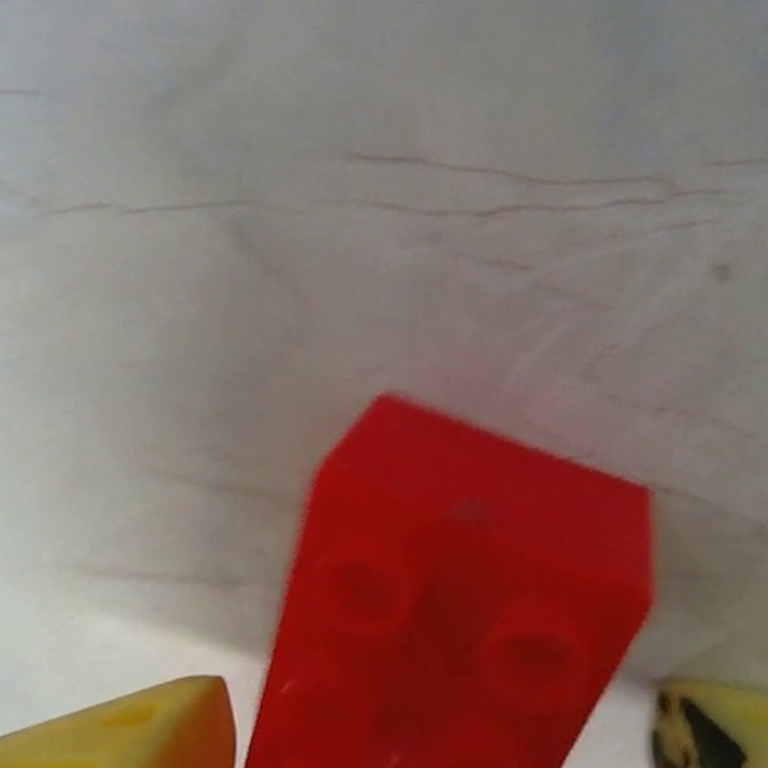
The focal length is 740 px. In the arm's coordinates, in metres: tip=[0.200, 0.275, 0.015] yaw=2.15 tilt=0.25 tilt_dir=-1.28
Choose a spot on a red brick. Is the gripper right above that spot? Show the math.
Red brick: pixel (465, 641)
Going straight down, the gripper lands at: (448, 714)
Error right in the picture ≈ 0.005 m
Error up in the picture ≈ 0.024 m
Picture right, in the arm's axes = (cos(yaw), sin(yaw)) = (cos(2.15), sin(2.15)) = (-0.547, 0.837)
Picture up, in the arm's axes = (-sin(yaw), cos(yaw)) = (-0.837, -0.547)
Move = error right × picture right + error up × picture up = 0.005 × (-0.547, 0.837) + 0.024 × (-0.837, -0.547) = (-0.023, -0.009) m
Target = tip + move = (0.200, 0.275) + (-0.023, -0.009) = (0.177, 0.266) m
Length of the move = √((-0.023)² + (-0.009)²) = 0.025 m
Lined up (within 0.02 m)? 0.025 ≥ 0.02, so no
